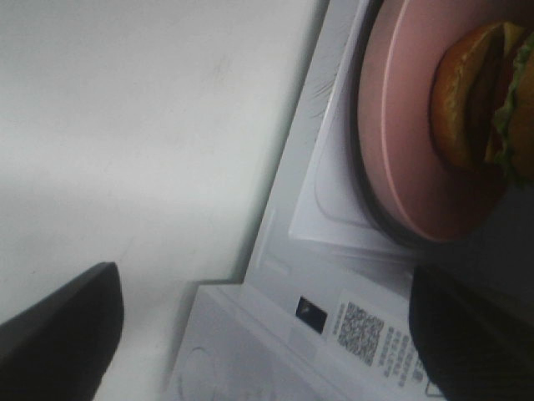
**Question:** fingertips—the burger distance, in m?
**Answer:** Approximately 0.253 m.

